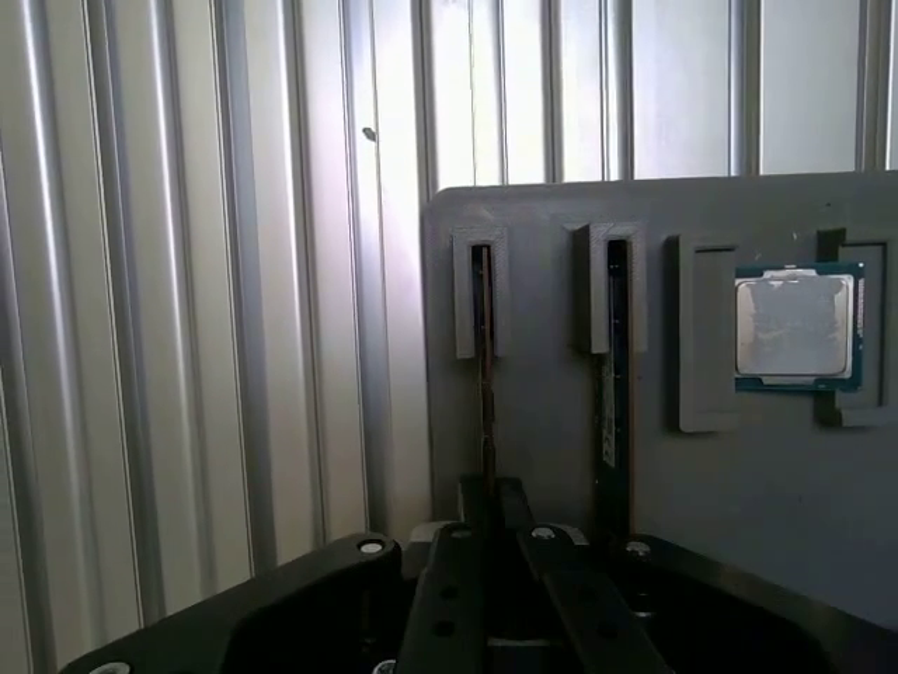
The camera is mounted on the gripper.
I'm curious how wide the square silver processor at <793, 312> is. 3.2 cm
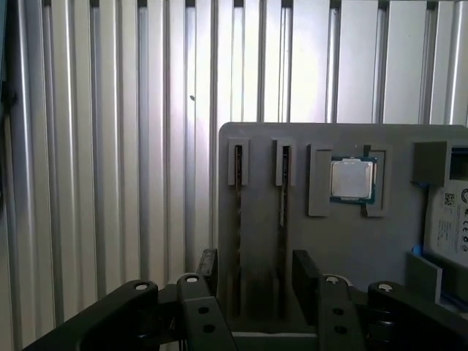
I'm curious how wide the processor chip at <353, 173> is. 3.4 cm
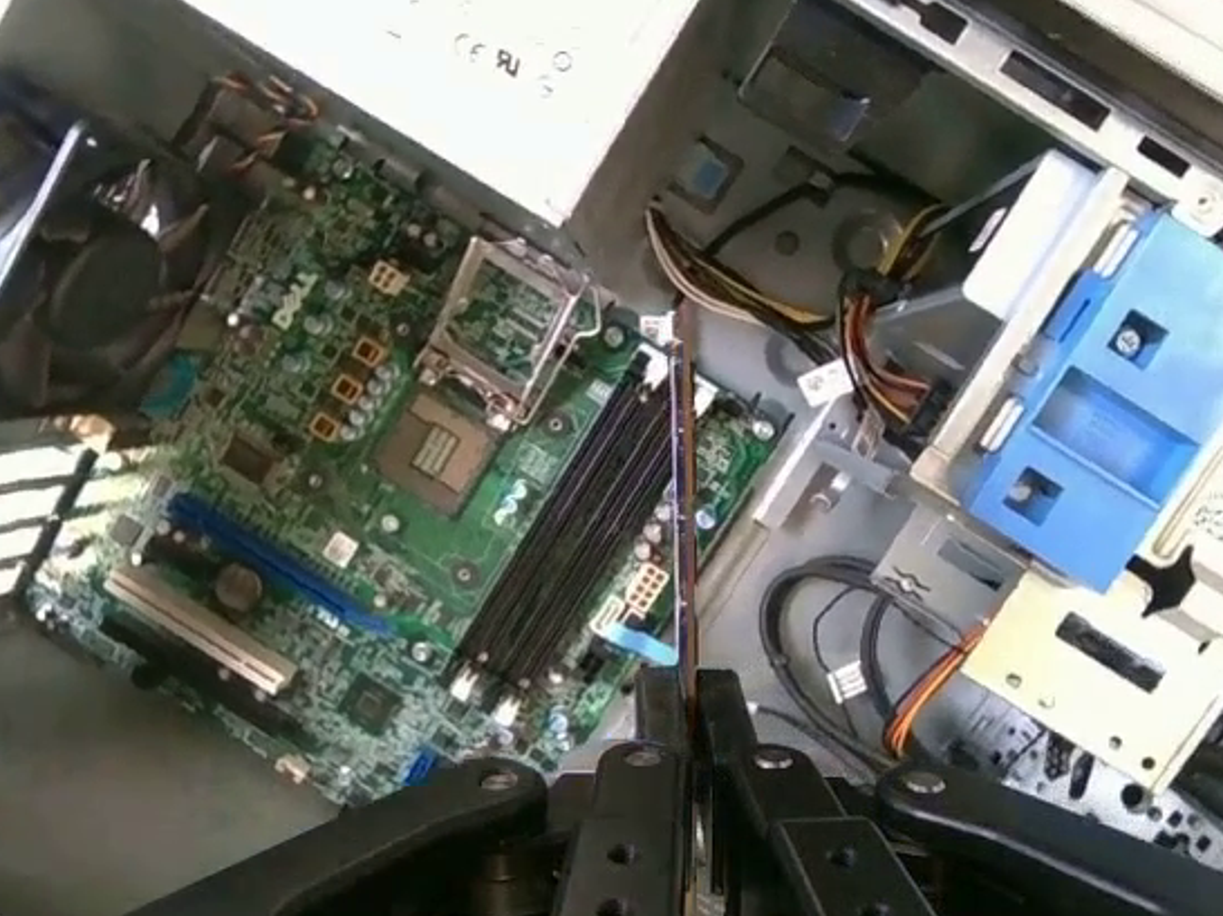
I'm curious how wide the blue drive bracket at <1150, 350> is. 4.4 cm
